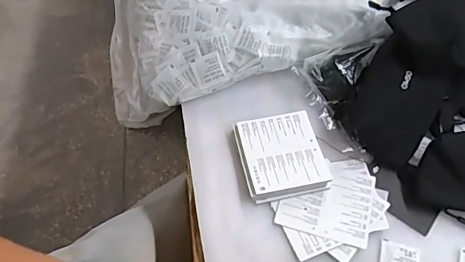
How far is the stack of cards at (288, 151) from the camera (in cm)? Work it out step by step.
Edges: (242, 166), (320, 147)
Physical size ≈ 9.6 cm
Size in pixels = √((320 − 242)² + (166 − 147)²) = 80 px
Focal length ≈ 430 px
Distance = focal length × physical size ÷ size in pixels = 430 × 9.6 ÷ 80 = 51.6 cm
